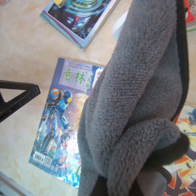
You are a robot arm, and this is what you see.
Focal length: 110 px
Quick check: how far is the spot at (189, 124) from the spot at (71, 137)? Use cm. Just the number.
25.9

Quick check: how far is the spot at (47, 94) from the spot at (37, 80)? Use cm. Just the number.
5.3

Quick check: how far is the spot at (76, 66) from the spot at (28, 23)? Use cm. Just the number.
22.3

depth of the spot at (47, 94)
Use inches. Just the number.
12.6

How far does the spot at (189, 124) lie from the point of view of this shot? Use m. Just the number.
0.188

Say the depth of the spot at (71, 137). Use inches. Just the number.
11.1

